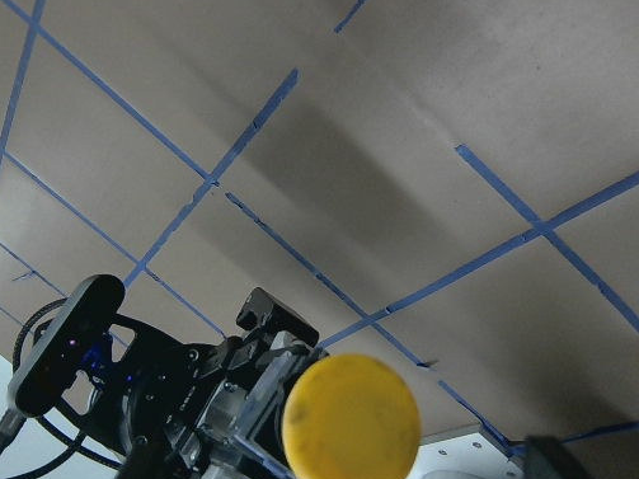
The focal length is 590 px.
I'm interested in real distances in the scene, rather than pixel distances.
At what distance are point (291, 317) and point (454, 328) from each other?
0.371 m

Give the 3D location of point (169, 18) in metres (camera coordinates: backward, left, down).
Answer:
(-0.518, 0.134, -0.197)

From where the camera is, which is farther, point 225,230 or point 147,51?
point 225,230

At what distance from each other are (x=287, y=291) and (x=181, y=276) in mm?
166

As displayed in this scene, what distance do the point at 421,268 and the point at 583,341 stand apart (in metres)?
0.165

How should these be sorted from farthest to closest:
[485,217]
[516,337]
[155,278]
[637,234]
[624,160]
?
[155,278] → [516,337] → [485,217] → [637,234] → [624,160]

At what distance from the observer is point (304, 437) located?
0.512 ft

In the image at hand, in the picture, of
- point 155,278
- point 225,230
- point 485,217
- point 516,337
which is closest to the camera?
point 485,217

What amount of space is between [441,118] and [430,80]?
3.3 cm

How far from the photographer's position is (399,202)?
546 millimetres

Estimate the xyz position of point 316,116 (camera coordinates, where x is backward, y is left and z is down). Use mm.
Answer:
(-520, 2, -109)

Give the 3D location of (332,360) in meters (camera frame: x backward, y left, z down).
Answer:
(-0.167, -0.004, 0.034)

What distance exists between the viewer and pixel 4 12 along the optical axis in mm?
599

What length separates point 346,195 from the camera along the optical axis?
56.7 cm

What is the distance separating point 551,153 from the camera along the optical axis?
1.483 ft

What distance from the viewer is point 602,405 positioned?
0.608m

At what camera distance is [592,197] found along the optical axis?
1.518 feet

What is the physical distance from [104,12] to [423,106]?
0.312 meters

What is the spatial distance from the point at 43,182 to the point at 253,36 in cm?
43.1

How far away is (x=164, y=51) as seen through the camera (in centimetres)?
54.5

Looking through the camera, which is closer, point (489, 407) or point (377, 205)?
point (377, 205)

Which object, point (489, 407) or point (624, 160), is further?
point (489, 407)

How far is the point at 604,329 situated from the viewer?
543 millimetres
